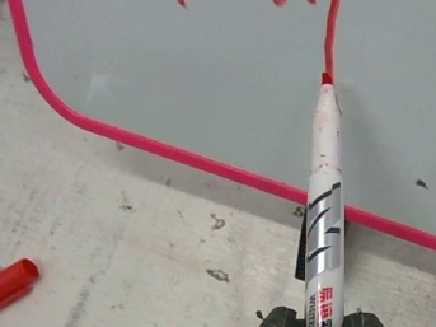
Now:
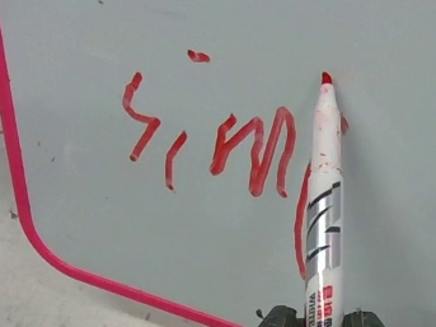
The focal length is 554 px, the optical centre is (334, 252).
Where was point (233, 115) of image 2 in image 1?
out of view
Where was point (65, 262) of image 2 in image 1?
[74, 110]
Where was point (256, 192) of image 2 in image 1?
[279, 0]
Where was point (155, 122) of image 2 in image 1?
out of view
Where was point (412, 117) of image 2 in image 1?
out of view
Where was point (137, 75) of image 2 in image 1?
out of view
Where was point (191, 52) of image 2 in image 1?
out of view
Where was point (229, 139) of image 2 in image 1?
out of view
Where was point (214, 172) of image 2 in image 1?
out of view
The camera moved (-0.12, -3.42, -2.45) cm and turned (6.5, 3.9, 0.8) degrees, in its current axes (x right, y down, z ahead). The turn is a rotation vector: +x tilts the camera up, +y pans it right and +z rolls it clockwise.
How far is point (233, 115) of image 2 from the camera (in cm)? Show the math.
In image 1: out of view, so can't triangulate
Depth by eye ≈ 18.0 cm
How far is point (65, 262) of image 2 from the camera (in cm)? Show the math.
In image 1: (74, 110)
Lens distortion: small
Without the rotation = (74, 110) rotated by (-6.5, -3.9, -0.8) degrees = (31, 176)
Disparity in y = 176 - 262 = -86 px
Pixels from centre = 176 - 252 = -76 px
Depth = (focal length × move down - pixels from centre × move ahead) / disparity = (554 × (-3.42) - (-76) × (-2.45)) / (-86) = (-1894.68 - 186.2) / (-86) = -2080.88 / (-86) = 24.2 cm
